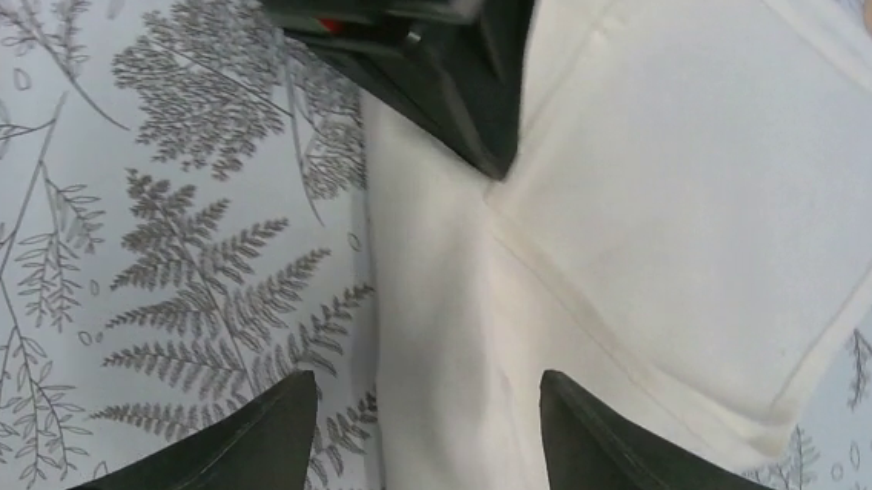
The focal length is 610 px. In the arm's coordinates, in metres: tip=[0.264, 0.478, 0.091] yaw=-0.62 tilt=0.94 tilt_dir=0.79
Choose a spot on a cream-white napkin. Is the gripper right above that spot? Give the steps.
Cream-white napkin: at (702, 215)
Where the gripper would land: (388, 371)
Gap right in the image ~ 0.127 m
Gap up in the image ~ 0.061 m
Image right, in the arm's axes = (cos(yaw), sin(yaw)) = (cos(-0.62), sin(-0.62)) = (0.814, -0.581)
Image up, in the arm's axes = (-sin(yaw), cos(yaw)) = (0.581, 0.814)
Move = gap right * image right + gap up * image up = 0.127 * (0.814, -0.581) + 0.061 * (0.581, 0.814) = (0.139, -0.024) m
Goal = tip + move = (0.264, 0.478) + (0.139, -0.024) = (0.403, 0.454) m
Length of the move = sqrt(0.139**2 + (-0.024)**2) = 0.141 m
Lined up (within 0.02 m)? 0.141 >= 0.02, so no
